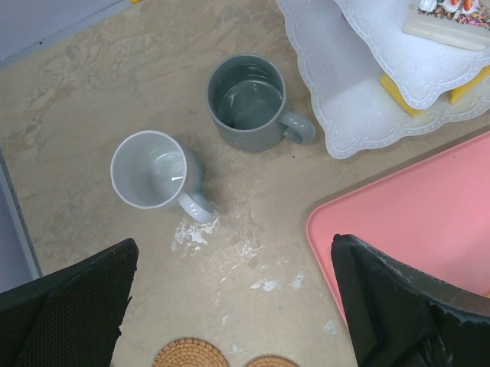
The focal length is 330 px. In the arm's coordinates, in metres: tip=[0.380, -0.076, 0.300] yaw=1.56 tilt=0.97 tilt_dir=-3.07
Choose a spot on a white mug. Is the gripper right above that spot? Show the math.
White mug: at (155, 171)
Spot straight below the gripper: (274, 235)
Offset right in the image: about -0.158 m
Offset up in the image: about 0.083 m
Image right, in the arm's axes = (cos(yaw), sin(yaw)) = (cos(1.56), sin(1.56)) = (0.011, 1.000)
Image up, in the arm's axes = (-sin(yaw), cos(yaw)) = (-1.000, 0.011)
Move = offset right * image right + offset up * image up = -0.158 * (0.011, 1.000) + 0.083 * (-1.000, 0.011) = (-0.085, -0.157) m
Target = tip + move = (0.380, -0.076) + (-0.085, -0.157) = (0.295, -0.233) m
Distance to move = sqrt((-0.085)^2 + (-0.157)^2) = 0.179 m
Lined up (within 0.02 m)? 0.179 >= 0.02, so no
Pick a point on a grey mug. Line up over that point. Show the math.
Grey mug: at (255, 118)
Spot straight below the gripper: (274, 235)
Offset right in the image: about -0.024 m
Offset up in the image: about 0.152 m
Image right, in the arm's axes = (cos(yaw), sin(yaw)) = (cos(1.56), sin(1.56)) = (0.011, 1.000)
Image up, in the arm's axes = (-sin(yaw), cos(yaw)) = (-1.000, 0.011)
Move = offset right * image right + offset up * image up = -0.024 * (0.011, 1.000) + 0.152 * (-1.000, 0.011) = (-0.152, -0.022) m
Target = tip + move = (0.380, -0.076) + (-0.152, -0.022) = (0.228, -0.098) m
Distance to move = sqrt((-0.152)^2 + (-0.022)^2) = 0.154 m
Lined up before moving (within 0.02 m)? 0.154 >= 0.02, so no
